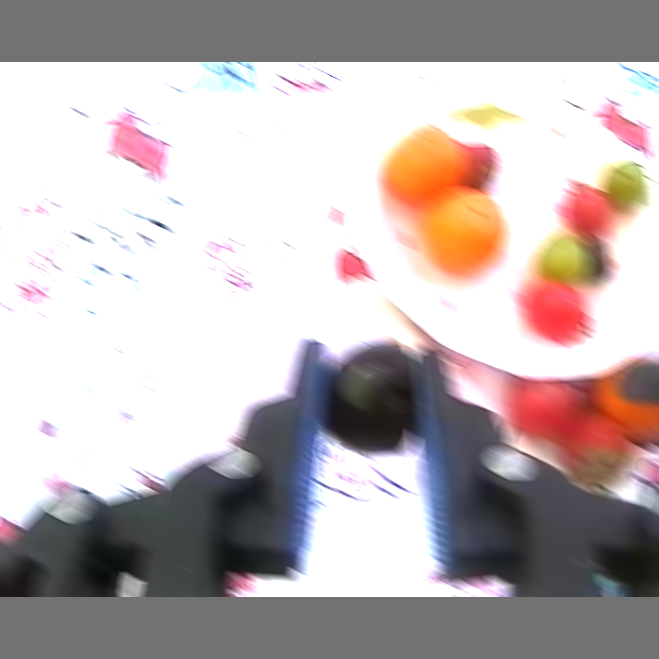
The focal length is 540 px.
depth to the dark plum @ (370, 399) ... 109 mm
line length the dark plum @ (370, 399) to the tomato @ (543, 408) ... 154 mm
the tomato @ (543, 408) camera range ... 233 mm
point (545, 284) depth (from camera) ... 262 mm
